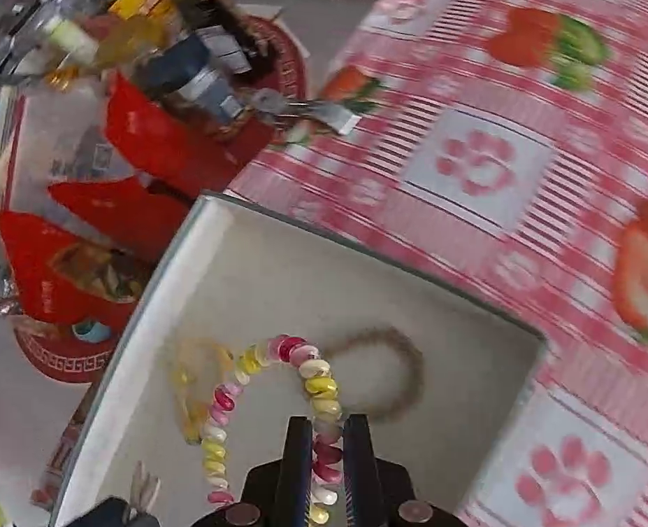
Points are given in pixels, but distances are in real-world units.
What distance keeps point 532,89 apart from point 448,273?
0.138m

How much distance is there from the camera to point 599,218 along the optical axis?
7.69 inches

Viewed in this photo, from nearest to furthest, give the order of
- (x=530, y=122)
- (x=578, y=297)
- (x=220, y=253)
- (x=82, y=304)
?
1. (x=578, y=297)
2. (x=530, y=122)
3. (x=220, y=253)
4. (x=82, y=304)

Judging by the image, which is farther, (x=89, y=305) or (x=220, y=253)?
(x=89, y=305)

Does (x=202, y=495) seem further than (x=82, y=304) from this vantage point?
No

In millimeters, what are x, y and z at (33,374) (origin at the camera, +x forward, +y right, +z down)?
(1174, -983, 339)

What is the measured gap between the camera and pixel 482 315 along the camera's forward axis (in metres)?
0.183

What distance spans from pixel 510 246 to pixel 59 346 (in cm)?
70.9

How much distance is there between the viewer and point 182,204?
457mm

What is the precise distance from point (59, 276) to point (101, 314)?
0.242 feet

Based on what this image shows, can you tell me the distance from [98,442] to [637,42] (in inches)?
18.67

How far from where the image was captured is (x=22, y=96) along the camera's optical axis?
22.47 inches

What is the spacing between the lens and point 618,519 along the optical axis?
0.140 metres

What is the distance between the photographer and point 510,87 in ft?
0.800

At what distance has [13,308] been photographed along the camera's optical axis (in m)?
0.522

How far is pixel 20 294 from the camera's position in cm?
37.7

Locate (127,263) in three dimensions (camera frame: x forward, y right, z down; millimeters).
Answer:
(536, -263, -6)

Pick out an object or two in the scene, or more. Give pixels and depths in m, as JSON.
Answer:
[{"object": "pink strawberry-print tablecloth", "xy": [580, 139], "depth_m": 0.214}]
